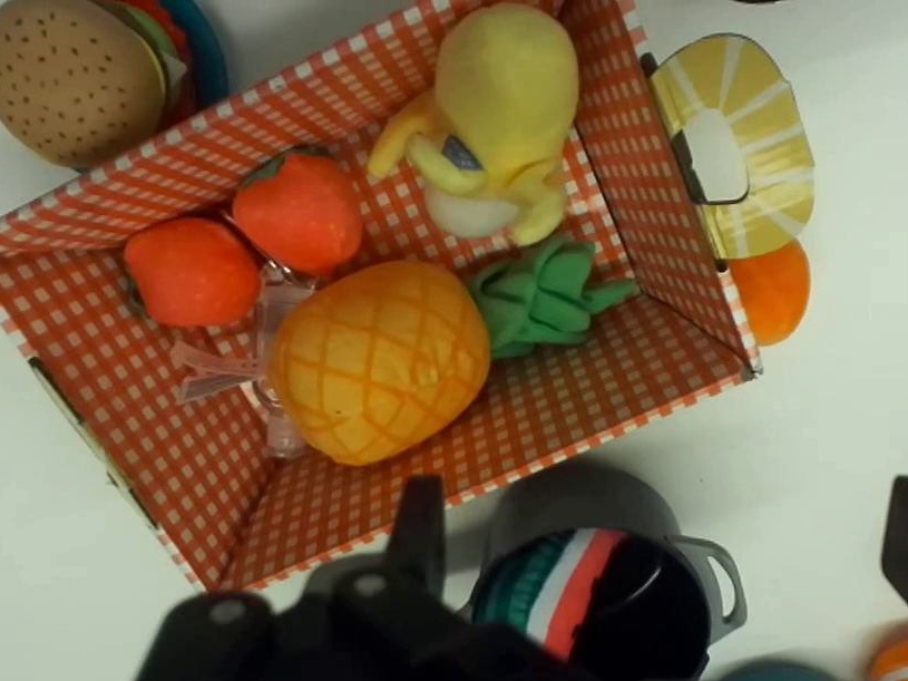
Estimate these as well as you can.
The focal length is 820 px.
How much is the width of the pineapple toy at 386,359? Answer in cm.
Maybe 9.3 cm.

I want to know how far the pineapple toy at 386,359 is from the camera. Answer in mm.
Estimated at 328 mm.

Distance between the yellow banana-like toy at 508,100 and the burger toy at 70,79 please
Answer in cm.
It comes to 17.0 cm.

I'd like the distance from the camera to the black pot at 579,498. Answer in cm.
39.5 cm from the camera.

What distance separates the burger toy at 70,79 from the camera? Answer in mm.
About 310 mm from the camera.

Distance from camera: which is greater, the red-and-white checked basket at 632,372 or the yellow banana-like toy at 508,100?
The red-and-white checked basket is further.

